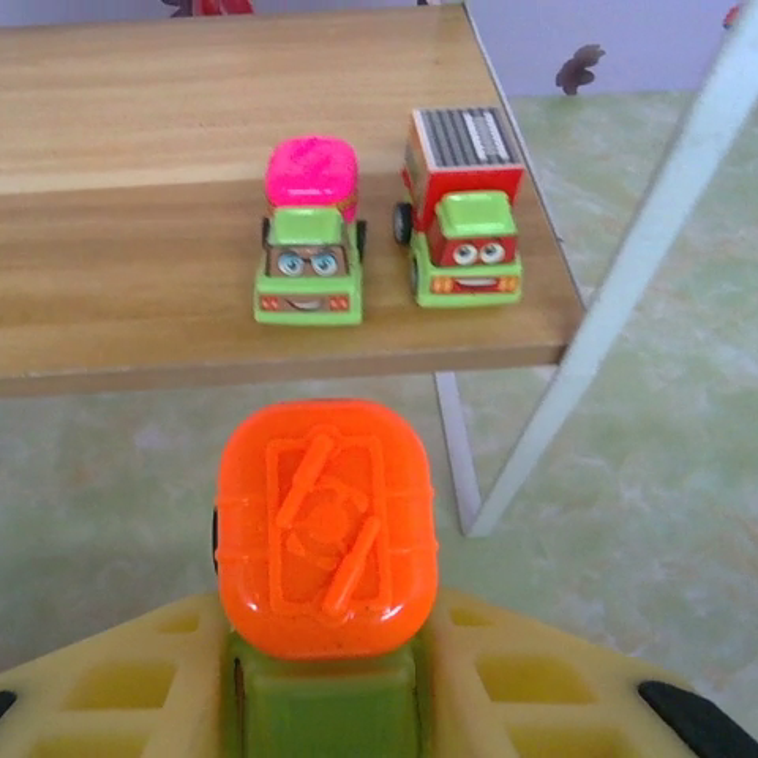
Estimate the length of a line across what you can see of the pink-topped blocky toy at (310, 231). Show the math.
Actual size: about 5.4 cm
Opposite edges: (307, 323), (314, 136)
Apparent size = sqrt((314 - 307)^2 + (323 - 136)^2) = 187 px
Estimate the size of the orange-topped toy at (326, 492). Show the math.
Actual size: about 3.1 cm
Opposite edges: (326, 401), (326, 657)
Apparent size = 657 - 401 = 256 px
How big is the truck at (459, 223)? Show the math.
Actual size: about 5.7 cm
Opposite edges: (459, 108), (459, 307)
Apparent size = 307 - 108 = 199 px
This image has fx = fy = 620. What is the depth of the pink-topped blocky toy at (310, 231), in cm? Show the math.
Depth = focal length * actual size / apparent size = 620 * 5.4 / 187 = 17.9 cm
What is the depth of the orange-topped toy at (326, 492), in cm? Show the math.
Depth = focal length * actual size / apparent size = 620 * 3.1 / 256 = 7.5 cm
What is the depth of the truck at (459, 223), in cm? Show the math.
Depth = focal length * actual size / apparent size = 620 * 5.7 / 199 = 17.8 cm
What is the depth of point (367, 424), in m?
0.08
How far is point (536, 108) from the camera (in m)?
0.51
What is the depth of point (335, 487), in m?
0.08
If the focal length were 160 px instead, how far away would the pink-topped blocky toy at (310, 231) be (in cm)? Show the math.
Depth = focal length * actual size / apparent size = 160 * 5.4 / 187 = 4.6 cm
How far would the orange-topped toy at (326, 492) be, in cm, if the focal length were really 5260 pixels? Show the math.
Depth = focal length * actual size / apparent size = 5260 * 3.1 / 256 = 63.7 cm
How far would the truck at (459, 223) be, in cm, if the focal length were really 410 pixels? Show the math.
Depth = focal length * actual size / apparent size = 410 * 5.7 / 199 = 11.7 cm
